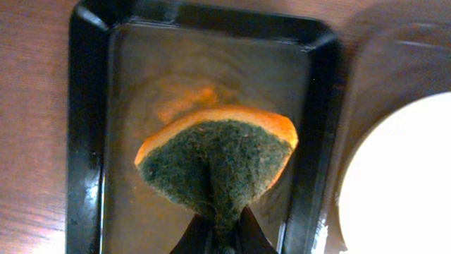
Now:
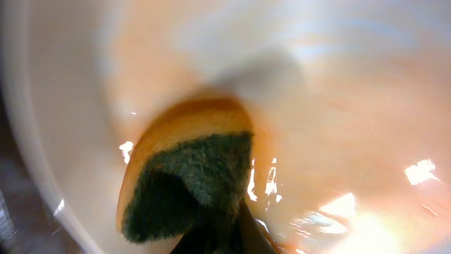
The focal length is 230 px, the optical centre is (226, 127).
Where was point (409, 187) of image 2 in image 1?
out of view
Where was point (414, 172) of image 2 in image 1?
out of view
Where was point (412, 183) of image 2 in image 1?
out of view
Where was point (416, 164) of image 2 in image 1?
out of view
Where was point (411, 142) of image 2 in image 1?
out of view
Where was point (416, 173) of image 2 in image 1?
out of view
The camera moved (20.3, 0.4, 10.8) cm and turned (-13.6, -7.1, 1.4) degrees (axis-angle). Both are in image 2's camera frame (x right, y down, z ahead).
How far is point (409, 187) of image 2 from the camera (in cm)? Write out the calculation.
Same point in image 1: out of view, so can't triangulate
Depth ≈ 8.8 cm
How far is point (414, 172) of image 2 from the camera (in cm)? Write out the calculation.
Same point in image 1: out of view, so can't triangulate
Depth ≈ 8.6 cm
